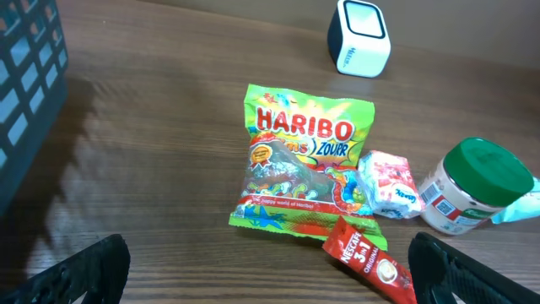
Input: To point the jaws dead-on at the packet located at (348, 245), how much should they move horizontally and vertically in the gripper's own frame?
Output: 6.4 centimeters right, 9.7 centimeters down.
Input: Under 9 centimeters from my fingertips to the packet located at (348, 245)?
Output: Nope.
